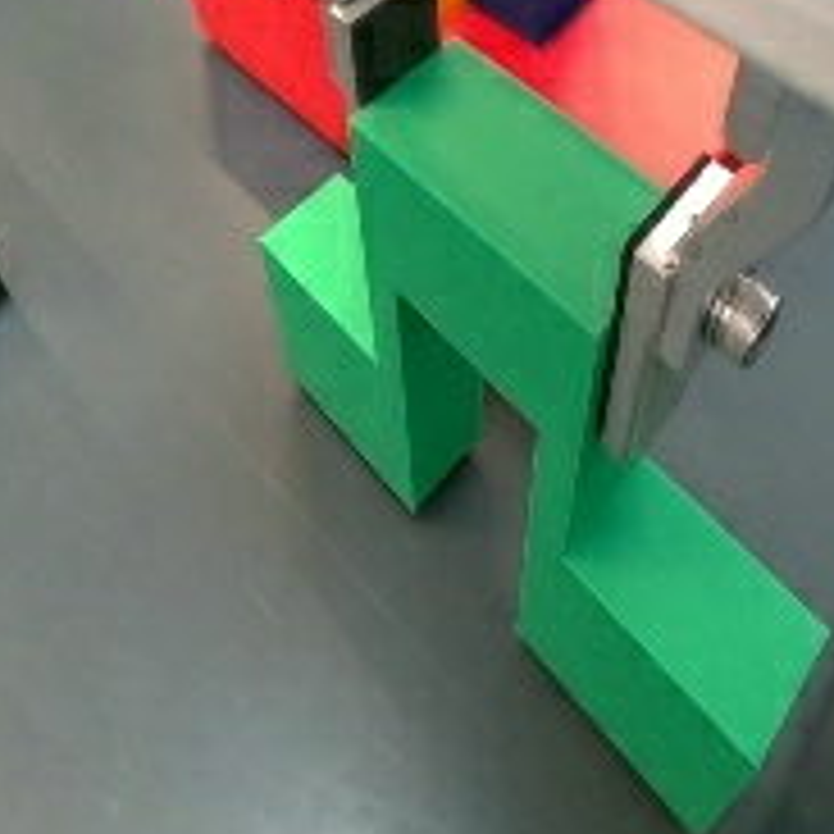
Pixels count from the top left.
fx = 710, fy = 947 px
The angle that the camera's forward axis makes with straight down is 36°.
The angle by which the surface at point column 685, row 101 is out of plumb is 89°.
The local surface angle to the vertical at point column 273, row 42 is 0°.
